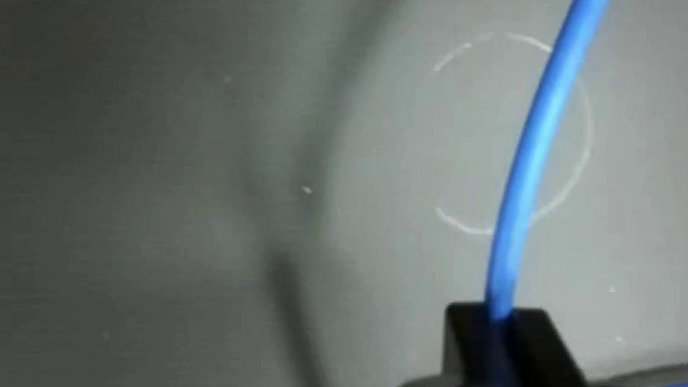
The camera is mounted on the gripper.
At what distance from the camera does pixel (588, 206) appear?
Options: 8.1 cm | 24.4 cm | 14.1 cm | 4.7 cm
24.4 cm
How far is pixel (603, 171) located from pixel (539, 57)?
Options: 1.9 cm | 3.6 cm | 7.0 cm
3.6 cm
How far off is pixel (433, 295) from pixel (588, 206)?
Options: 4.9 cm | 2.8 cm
4.9 cm
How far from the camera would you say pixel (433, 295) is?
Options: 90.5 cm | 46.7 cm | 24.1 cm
24.1 cm
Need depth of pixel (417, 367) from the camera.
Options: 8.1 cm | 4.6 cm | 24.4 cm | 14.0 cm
24.4 cm
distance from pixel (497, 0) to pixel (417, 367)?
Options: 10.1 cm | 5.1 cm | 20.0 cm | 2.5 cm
10.1 cm
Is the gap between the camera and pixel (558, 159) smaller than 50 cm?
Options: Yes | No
Yes
